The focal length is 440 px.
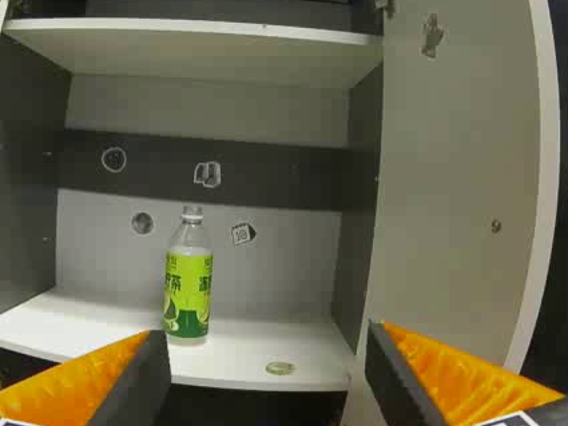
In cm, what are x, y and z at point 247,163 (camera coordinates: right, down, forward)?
(-6.1, -9.4, 72.0)

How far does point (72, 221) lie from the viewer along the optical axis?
0.697 metres

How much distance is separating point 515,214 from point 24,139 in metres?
0.599

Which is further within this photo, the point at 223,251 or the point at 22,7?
the point at 223,251

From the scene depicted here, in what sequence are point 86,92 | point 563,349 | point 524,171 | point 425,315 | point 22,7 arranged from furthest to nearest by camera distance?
point 563,349 → point 86,92 → point 22,7 → point 425,315 → point 524,171

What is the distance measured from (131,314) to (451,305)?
0.516 metres

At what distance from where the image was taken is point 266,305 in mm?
757

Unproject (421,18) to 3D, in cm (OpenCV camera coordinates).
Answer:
(12.6, -19.0, 32.9)

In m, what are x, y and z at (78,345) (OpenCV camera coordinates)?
(-0.251, 0.199, 0.475)

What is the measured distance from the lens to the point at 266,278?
751 millimetres

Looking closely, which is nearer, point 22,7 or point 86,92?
point 22,7

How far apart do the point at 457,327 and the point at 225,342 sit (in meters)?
0.396

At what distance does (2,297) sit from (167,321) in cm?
24.0

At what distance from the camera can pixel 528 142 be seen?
0.198 m

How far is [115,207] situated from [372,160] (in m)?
0.444

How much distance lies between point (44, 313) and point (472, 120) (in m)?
0.613

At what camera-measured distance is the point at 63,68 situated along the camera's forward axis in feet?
2.003

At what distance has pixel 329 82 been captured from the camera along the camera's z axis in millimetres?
647

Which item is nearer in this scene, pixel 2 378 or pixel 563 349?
pixel 2 378

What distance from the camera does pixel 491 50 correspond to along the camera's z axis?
8.96 inches

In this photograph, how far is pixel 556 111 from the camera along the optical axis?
0.188 meters

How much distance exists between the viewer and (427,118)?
0.332 metres

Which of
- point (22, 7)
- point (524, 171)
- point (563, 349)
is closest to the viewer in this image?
point (524, 171)
